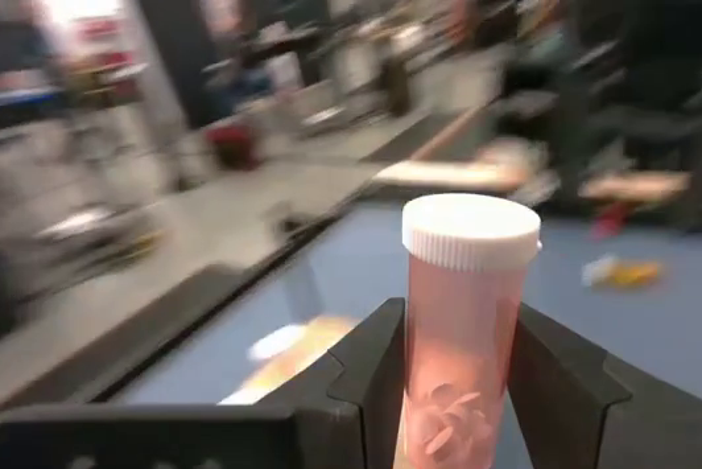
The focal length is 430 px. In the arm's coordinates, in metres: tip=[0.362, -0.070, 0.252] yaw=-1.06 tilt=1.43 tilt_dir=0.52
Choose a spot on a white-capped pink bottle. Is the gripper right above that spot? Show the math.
White-capped pink bottle: pixel (466, 336)
Spot straight below the gripper: (455, 316)
Error right in the image ≈ 0.001 m
Error up in the image ≈ -0.021 m
Image right, in the arm's axes = (cos(yaw), sin(yaw)) = (cos(-1.06), sin(-1.06)) = (0.489, -0.872)
Image up, in the arm's axes = (-sin(yaw), cos(yaw)) = (0.872, 0.489)
Move = error right · image right + error up · image up = 0.001 · (0.489, -0.872) + (-0.021) · (0.872, 0.489) = (-0.018, -0.011) m
Target = tip + move = (0.362, -0.070) + (-0.018, -0.011) = (0.344, -0.081) m
Length of the move = √((-0.018)² + (-0.011)²) = 0.021 m
Lined up (within 0.02 m)? 0.021 ≥ 0.02, so no
